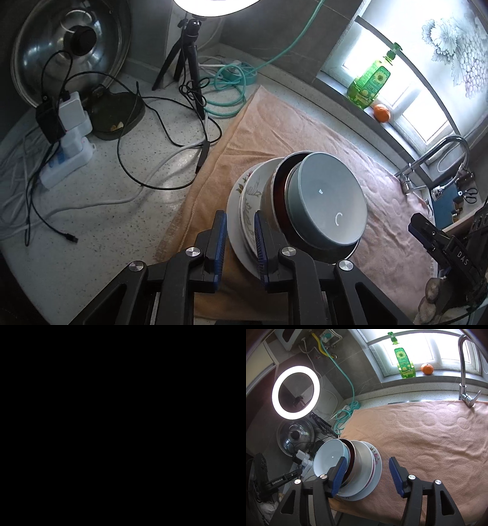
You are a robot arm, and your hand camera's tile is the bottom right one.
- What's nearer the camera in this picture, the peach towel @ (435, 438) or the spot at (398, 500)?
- The spot at (398, 500).
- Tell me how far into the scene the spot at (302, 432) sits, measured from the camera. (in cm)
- 57.9 cm.
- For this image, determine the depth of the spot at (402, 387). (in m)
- 0.469 m.
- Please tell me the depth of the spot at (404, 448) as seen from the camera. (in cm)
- 26.5 cm.
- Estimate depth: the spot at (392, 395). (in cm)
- 53.0 cm.
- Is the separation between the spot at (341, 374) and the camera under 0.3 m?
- Nope.
